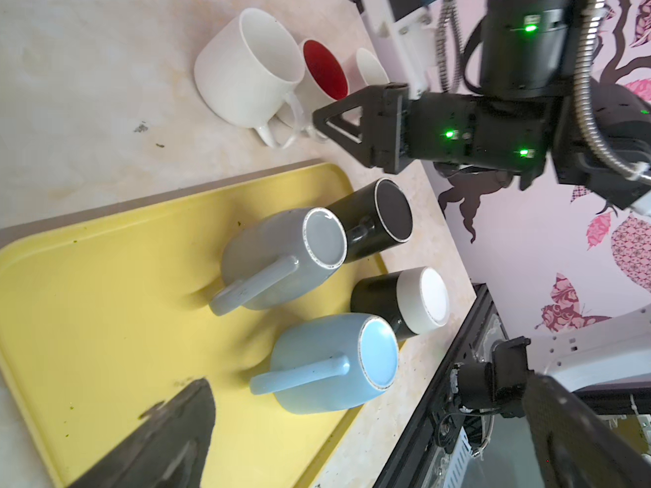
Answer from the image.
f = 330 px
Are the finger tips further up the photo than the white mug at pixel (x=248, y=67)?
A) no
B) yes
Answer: A
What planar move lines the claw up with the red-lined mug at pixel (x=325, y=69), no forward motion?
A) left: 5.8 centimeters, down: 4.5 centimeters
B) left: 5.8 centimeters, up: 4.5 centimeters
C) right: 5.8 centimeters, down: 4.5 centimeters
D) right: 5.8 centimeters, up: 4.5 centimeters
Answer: B
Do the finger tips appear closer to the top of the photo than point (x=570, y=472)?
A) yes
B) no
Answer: A
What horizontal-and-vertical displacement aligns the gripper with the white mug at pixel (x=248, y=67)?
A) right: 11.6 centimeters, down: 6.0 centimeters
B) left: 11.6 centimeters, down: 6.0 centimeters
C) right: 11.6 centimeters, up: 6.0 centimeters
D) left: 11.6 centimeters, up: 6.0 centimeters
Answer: D
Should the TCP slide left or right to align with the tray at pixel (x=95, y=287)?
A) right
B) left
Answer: B
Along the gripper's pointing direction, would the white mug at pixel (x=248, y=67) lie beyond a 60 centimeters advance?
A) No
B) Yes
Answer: A
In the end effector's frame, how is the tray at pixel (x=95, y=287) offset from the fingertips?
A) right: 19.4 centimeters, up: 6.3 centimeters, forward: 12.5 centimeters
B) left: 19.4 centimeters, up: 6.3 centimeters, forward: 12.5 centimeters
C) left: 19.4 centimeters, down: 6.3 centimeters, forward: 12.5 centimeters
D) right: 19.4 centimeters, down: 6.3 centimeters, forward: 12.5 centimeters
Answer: C
